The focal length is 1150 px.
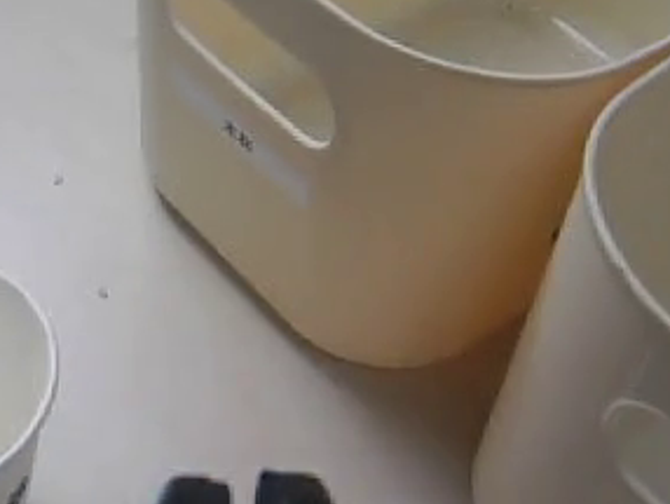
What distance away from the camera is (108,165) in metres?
0.439

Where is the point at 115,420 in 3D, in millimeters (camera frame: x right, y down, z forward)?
(-70, 54, 366)

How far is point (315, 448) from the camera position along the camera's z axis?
371 mm

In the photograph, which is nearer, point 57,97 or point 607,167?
point 607,167

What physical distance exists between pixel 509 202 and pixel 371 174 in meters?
0.039

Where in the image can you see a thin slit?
(240, 488)

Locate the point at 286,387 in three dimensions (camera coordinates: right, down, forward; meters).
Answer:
(-0.016, 0.045, 0.385)

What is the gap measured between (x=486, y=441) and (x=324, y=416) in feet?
0.192

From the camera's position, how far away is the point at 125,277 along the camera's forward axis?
40.4 cm

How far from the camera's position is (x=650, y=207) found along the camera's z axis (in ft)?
1.146

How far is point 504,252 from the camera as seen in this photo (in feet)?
1.136

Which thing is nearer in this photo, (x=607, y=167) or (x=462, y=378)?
(x=607, y=167)

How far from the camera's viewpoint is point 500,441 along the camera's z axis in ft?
1.064

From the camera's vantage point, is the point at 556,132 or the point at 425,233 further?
the point at 425,233

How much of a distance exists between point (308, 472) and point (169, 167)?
0.397 feet

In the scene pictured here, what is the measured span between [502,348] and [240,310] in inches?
3.63

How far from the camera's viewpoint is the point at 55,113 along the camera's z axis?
45.3 centimetres

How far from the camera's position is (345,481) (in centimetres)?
36.5
